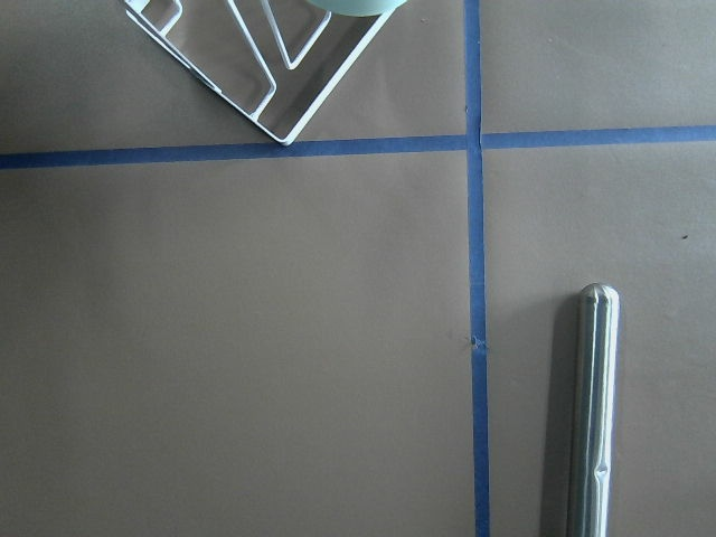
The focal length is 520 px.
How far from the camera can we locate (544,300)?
34.2 centimetres

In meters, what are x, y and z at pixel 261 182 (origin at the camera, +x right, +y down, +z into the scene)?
(-0.064, -0.058, 0.341)

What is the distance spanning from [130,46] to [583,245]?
32.2 cm

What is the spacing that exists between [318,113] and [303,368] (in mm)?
168

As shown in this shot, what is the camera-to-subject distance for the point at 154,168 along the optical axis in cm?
34.1

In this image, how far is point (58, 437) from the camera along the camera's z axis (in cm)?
35.2

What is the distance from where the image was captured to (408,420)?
13.70 inches

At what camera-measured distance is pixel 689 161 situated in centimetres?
33.5

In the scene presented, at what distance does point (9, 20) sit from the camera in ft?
1.10

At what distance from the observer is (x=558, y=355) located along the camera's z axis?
34.4cm

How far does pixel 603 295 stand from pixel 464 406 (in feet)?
0.37

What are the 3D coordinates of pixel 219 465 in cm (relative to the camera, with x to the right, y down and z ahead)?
(-9.4, 13.1, 35.1)

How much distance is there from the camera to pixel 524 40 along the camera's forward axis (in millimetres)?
332

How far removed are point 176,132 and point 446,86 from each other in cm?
17.8

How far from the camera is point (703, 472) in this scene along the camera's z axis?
0.35 metres

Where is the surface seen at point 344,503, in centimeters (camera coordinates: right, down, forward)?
(-1.0, 15.7, 35.2)

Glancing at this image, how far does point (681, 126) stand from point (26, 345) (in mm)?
455

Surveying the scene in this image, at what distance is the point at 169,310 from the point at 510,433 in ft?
0.79
